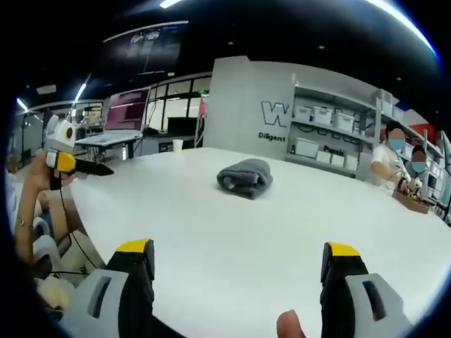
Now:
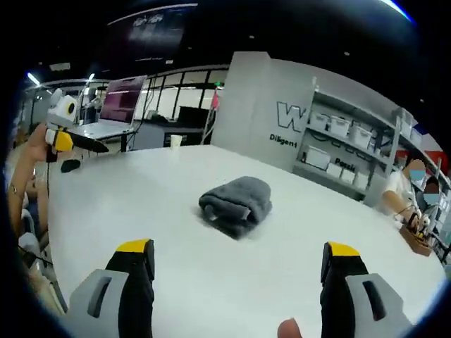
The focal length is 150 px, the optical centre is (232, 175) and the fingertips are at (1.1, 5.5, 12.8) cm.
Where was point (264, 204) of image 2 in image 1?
[267, 175]
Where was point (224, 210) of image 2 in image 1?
[239, 179]
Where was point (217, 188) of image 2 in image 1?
[229, 166]
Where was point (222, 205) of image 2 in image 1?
[237, 176]
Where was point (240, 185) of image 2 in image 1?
[246, 163]
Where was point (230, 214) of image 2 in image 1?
[244, 181]
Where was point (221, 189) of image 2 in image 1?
[233, 166]
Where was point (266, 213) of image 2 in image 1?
[270, 181]
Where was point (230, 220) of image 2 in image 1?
[244, 186]
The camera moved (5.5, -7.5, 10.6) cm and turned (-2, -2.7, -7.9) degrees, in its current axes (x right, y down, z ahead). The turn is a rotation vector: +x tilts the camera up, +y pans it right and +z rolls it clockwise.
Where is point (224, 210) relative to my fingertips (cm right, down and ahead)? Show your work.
Match in image 1: (239, 179)
Lens distortion: small
Without the rotation = (239, 179) rotated by (2, 2.7, 7.9) degrees = (246, 175)
Disparity in y = 175 − 210 = -35 px
Pixels from centre = 175 − 175 = 0 px
Depth = (focal length × move down − pixels from centre × move ahead) / disparity = (150 × (-7.5) − 0 × 10.6) / (-35) = (-1125 − 0) / (-35) = -1125 / (-35) = 32.1 cm
Right of the camera ≈ -1.8 cm
Down from the camera ≈ 7.7 cm
Offset = (right, down, depth) − fingertips = (-1.8, 7.7, 32.1) − (1.1, 5.5, 12.8) = (-2.9, 2.2, 19.3) cm
Between the fingers? no
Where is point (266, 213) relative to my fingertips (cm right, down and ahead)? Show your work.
Match in image 1: (270, 181)
Lens distortion: small
Without the rotation = (270, 181) rotated by (2, 2.7, 7.9) degrees = (277, 182)
Disparity in y = 182 − 213 = -31 px
Pixels from centre = 182 − 175 = 7 px
Depth = (focal length × move down − pixels from centre × move ahead) / disparity = (150 × (-7.5) − 7 × 10.6) / (-31) = (-1125 − 74.2) / (-31) = -1199.2 / (-31) = 38.7 cm
Right of the camera ≈ 9.2 cm
Down from the camera ≈ 10.2 cm
Offset = (right, down, depth) − fingertips = (9.2, 10.2, 38.7) − (1.1, 5.5, 12.8) = (8.1, 4.7, 25.9) cm
Between the fingers? no
